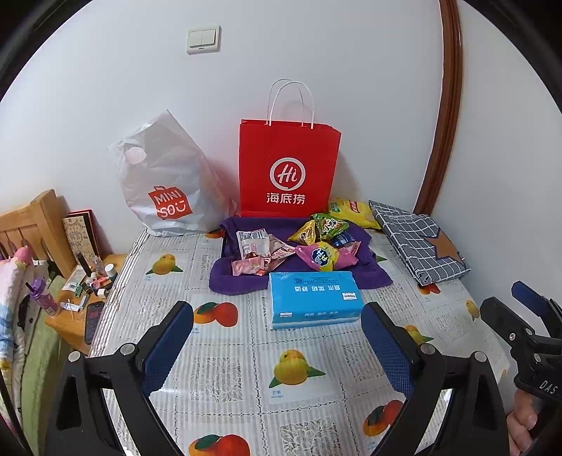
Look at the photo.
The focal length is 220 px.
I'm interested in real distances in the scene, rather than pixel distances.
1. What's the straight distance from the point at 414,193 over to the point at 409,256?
15.3 inches.
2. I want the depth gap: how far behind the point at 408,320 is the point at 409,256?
4.4 inches.
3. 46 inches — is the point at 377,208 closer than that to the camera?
Yep.
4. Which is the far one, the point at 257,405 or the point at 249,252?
The point at 249,252.
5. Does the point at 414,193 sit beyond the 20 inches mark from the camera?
Yep.
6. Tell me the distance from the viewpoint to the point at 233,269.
16.8 inches.
